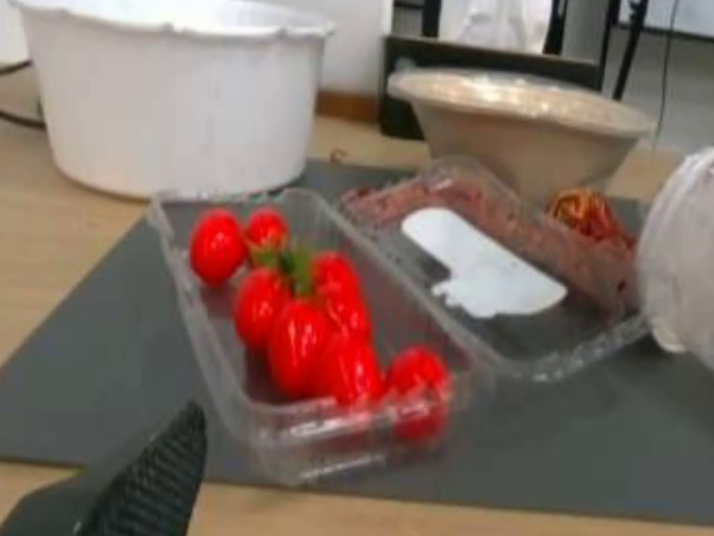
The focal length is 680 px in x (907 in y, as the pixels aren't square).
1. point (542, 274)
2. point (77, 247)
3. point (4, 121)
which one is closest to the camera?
point (542, 274)

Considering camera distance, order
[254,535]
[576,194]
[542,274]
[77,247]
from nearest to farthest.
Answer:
[254,535] < [542,274] < [77,247] < [576,194]

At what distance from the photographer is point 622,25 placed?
2.484 meters

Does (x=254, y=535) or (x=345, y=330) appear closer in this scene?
(x=254, y=535)

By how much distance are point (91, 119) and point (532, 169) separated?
29.3cm

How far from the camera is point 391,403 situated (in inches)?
8.83

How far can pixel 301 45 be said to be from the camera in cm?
47.5

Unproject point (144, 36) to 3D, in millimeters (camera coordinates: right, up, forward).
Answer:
(-124, 102, 426)

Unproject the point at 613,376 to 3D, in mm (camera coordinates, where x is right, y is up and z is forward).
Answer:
(125, -39, 314)

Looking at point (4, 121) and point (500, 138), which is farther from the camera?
point (4, 121)

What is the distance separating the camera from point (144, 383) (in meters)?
0.278

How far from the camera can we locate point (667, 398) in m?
0.299

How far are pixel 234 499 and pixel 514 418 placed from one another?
0.120m

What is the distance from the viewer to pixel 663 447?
26.6cm

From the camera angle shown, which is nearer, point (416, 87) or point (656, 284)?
point (656, 284)

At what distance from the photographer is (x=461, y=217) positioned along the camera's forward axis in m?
0.403

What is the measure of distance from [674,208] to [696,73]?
2.883m

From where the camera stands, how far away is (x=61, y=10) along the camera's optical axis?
43.1cm

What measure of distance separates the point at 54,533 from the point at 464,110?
0.408m

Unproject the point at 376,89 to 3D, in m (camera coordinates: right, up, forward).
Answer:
(0.027, 0.148, 0.777)

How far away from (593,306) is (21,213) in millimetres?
341

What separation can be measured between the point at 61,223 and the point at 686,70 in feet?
9.571

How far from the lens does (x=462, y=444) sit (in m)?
0.258
